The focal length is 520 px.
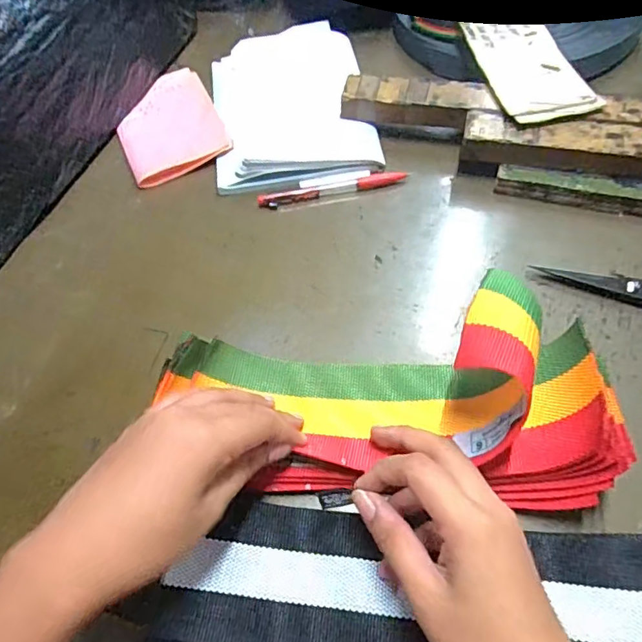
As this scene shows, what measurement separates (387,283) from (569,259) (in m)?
0.14

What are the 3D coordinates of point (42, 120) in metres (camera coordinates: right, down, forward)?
(-0.233, -0.168, 0.432)

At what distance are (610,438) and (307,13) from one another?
1.940ft

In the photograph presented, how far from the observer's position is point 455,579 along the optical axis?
0.23 m

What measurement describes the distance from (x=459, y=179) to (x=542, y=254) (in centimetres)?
10.6

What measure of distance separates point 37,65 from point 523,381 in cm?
43.3

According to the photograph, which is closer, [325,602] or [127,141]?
[325,602]

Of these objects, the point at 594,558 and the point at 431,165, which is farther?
the point at 431,165

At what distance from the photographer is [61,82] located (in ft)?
1.45

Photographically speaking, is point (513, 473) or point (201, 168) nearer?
point (513, 473)

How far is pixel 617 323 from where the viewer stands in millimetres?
376

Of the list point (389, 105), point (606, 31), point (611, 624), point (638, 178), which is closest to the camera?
point (611, 624)

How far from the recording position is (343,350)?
38.1 centimetres

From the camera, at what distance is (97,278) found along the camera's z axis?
51.9 centimetres

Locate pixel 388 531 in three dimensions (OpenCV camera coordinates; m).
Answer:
(0.034, 0.107, 0.264)

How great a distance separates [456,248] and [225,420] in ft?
0.83

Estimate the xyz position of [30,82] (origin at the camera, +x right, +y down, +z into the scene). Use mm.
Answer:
(-232, -191, 413)

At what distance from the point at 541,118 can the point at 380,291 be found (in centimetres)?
20.1

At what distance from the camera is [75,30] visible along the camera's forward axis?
0.44m

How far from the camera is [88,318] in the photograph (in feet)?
1.71

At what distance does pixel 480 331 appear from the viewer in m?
0.28

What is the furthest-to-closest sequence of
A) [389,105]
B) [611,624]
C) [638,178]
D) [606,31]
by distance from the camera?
[606,31]
[389,105]
[638,178]
[611,624]

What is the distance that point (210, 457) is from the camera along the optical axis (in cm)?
24.7
